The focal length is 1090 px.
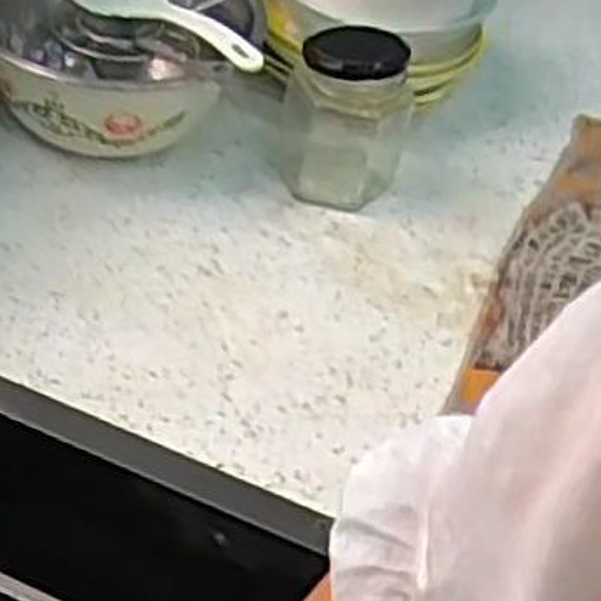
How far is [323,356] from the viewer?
0.678m

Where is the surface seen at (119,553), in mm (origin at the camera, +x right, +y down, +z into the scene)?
(-108, 151, 640)

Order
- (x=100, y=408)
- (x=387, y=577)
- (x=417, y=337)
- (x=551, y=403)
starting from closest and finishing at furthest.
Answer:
(x=551, y=403) < (x=387, y=577) < (x=100, y=408) < (x=417, y=337)

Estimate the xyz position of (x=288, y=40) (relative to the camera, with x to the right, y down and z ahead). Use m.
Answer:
(-0.010, -0.194, 0.835)

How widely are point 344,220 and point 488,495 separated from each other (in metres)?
0.509

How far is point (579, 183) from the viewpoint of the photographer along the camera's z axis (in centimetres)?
85.0

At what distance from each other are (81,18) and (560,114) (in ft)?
1.353

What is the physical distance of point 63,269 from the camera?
0.695m

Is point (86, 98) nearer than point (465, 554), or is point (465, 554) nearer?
point (465, 554)

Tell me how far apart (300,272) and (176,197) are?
107 millimetres

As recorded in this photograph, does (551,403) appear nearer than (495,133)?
Yes

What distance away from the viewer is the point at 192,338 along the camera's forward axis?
669 millimetres

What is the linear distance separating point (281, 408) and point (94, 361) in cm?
11.4

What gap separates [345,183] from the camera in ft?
2.661

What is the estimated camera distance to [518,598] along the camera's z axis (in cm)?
27.0

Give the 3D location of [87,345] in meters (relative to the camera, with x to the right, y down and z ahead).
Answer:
(-0.127, 0.027, 0.646)

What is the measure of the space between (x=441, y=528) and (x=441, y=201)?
54.6 centimetres

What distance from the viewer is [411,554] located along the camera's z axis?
325 millimetres

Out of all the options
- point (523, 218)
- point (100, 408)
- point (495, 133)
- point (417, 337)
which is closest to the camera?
point (100, 408)

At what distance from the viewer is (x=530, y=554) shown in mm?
268

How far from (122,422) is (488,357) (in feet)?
0.760

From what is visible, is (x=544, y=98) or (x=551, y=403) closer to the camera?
(x=551, y=403)

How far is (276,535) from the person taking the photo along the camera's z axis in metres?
0.576
